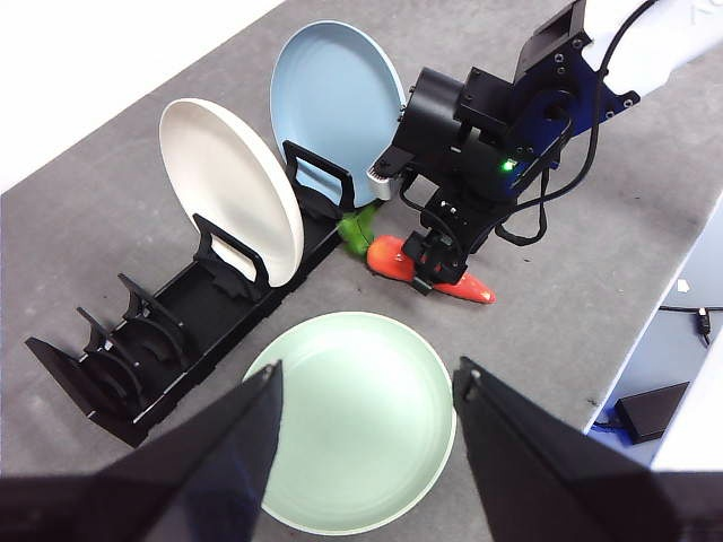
Q1. Tell me how far into the scene the point at <358, 366> sits, measured from the camera.
A1. About 497mm.

Q2. Is the camera more than 200mm away from the point at <632, 233>? Reply YES or NO.
A2. YES.

Q3. I need to know: is the point at <112, 439> over 200mm from the camera? Reply YES or NO.
A3. YES.

Q4. What is the distance between the camera and the point at <251, 288>?
A4. About 544mm.

Q5. depth of the point at <149, 117>
A5. About 794mm.

Q6. Estimate, in the real 3D scene, the distance from the point at <149, 117> to the point at <358, 366>.
A6. About 552mm.

